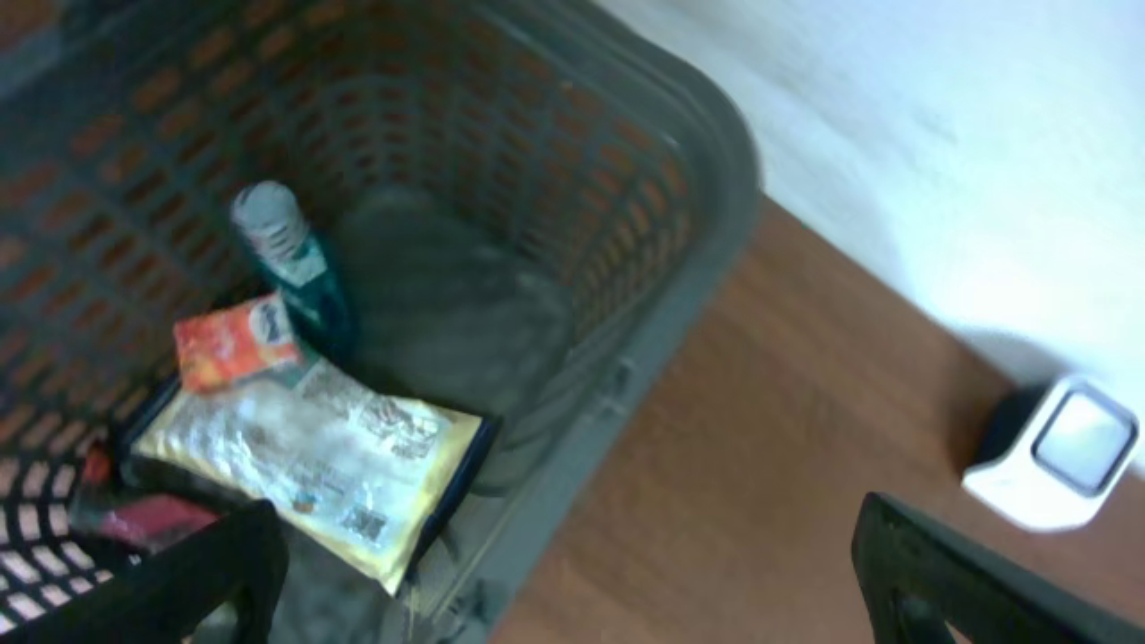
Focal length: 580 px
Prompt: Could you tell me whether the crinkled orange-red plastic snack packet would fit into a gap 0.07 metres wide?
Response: Yes.

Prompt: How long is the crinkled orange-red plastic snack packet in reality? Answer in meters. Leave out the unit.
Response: 0.074

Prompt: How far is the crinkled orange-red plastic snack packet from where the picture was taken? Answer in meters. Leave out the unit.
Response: 0.387

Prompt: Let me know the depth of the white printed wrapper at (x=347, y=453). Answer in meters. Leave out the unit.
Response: 0.413

